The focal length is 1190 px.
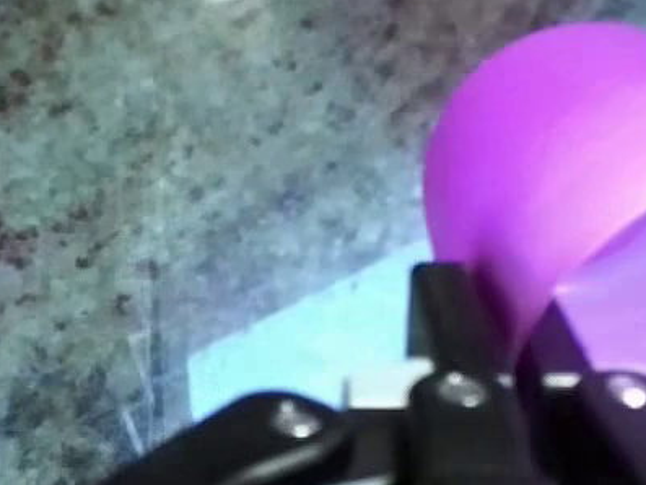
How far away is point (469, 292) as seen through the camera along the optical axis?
159 millimetres

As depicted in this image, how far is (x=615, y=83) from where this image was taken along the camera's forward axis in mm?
172

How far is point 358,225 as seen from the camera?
0.25 m

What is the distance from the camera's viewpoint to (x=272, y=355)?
0.27 m

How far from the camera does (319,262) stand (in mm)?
257

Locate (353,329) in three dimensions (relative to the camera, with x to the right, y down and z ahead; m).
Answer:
(0.007, 0.019, 0.267)

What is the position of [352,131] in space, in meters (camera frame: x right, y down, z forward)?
(0.006, -0.023, 0.244)

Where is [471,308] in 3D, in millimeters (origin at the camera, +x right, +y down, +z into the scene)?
(19, 8, 153)

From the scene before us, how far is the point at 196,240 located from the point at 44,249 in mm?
32

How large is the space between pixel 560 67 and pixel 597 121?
0.03 meters

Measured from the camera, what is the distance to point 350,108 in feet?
0.79

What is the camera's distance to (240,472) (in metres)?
0.11

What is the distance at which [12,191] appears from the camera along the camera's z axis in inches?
9.40

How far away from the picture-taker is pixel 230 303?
0.26 metres
